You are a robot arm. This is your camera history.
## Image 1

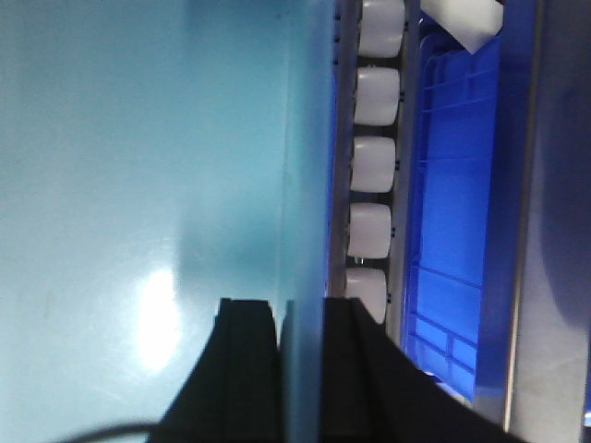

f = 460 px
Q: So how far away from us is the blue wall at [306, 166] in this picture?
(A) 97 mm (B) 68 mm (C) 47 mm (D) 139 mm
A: A
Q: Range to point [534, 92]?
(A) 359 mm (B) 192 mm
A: B
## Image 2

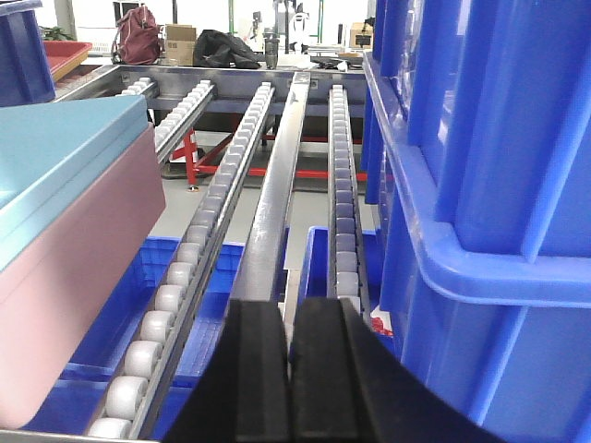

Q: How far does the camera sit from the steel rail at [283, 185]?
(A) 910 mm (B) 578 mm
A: B
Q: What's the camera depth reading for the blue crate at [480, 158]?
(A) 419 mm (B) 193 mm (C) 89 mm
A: B
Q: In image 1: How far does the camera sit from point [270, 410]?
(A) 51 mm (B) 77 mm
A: B
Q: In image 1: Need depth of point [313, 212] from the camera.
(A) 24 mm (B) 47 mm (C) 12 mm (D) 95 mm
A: D
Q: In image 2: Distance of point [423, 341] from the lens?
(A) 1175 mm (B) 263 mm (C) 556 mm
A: B
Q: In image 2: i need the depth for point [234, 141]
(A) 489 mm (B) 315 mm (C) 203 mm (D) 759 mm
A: D
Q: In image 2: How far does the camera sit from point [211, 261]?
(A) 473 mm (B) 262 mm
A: A
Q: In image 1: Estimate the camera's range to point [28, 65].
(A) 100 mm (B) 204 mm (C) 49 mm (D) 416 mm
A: B
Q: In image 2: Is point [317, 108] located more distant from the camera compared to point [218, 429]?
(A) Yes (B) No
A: A
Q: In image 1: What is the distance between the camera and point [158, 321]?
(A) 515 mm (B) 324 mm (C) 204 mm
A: C
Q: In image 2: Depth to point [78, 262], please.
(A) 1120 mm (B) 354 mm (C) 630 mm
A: B
